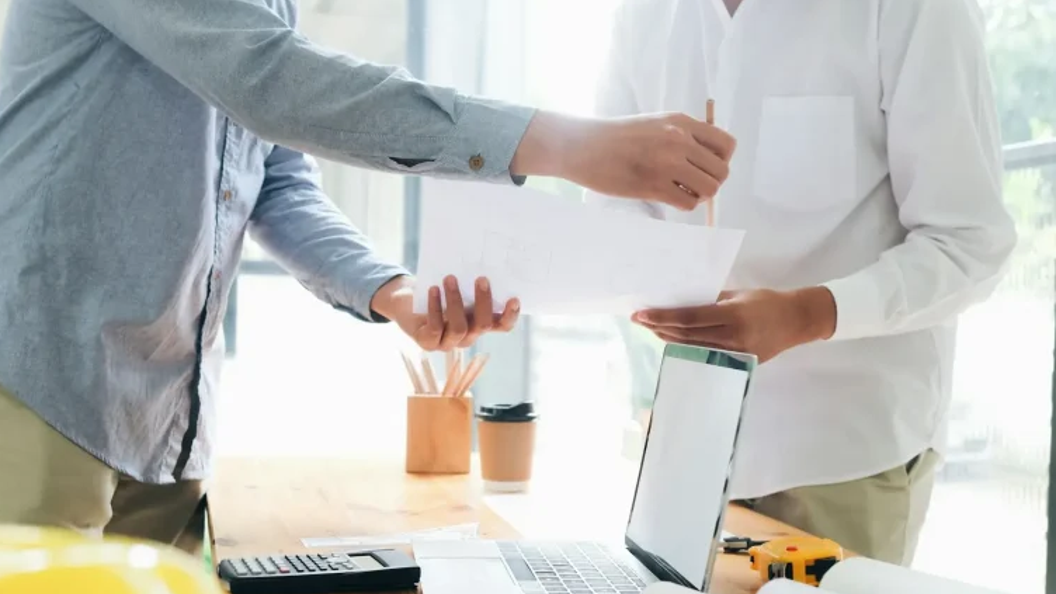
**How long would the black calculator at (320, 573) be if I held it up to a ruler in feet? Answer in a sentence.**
The real-world length of the black calculator at (320, 573) comes to approximately 0.6 feet.

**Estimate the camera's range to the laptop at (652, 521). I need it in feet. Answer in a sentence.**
Relative to the camera, the laptop at (652, 521) sits at a depth of 4.9 feet.

